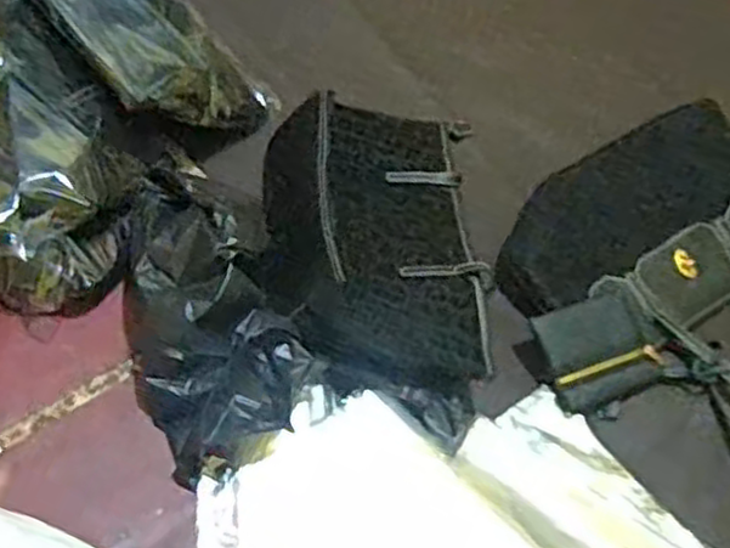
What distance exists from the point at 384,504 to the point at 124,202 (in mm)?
411

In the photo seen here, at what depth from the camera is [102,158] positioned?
0.868 meters

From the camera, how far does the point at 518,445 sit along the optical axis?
2.959 ft

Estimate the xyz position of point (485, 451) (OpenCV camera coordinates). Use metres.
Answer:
(0.115, 0.183, 0.882)

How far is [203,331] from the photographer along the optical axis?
777 millimetres

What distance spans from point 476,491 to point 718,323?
0.383 m

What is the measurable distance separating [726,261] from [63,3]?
0.837 m

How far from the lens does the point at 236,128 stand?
1.021 metres

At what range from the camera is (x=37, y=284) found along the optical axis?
804 millimetres

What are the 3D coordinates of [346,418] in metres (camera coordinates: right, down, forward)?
(-0.024, 0.149, 0.862)

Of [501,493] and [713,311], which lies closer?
[501,493]

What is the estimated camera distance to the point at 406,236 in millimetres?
969

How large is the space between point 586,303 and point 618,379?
0.317 feet

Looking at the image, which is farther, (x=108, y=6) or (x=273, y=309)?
(x=108, y=6)

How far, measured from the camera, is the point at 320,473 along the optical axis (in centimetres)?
83.7

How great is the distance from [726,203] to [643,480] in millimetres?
377

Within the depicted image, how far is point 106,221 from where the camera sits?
2.811ft

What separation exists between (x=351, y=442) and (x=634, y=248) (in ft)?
1.426

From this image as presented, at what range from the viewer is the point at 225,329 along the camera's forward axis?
0.787m

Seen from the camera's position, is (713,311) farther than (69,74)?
Yes

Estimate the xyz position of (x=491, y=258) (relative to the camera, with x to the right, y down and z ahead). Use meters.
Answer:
(0.137, -0.015, 1.035)
